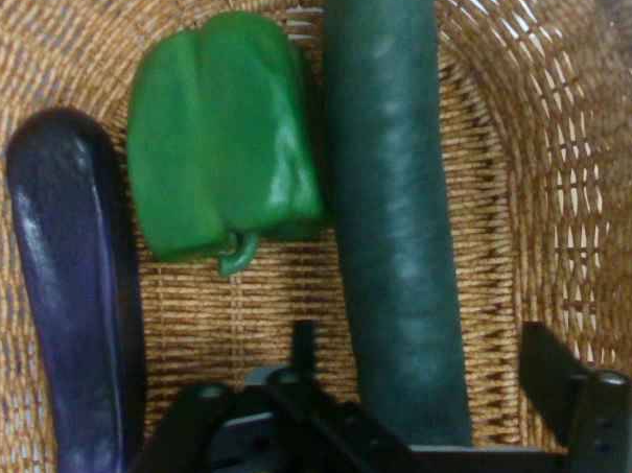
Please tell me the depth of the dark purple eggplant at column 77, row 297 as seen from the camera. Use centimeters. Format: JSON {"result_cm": 23.9}
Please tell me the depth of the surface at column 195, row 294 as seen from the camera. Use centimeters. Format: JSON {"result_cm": 27.5}
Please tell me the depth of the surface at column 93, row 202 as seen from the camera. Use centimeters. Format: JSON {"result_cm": 23.7}
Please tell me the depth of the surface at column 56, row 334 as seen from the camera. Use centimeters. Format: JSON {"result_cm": 24.0}
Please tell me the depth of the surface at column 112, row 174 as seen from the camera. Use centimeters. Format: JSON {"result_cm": 24.4}
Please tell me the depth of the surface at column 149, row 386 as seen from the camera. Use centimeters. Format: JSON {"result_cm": 27.6}
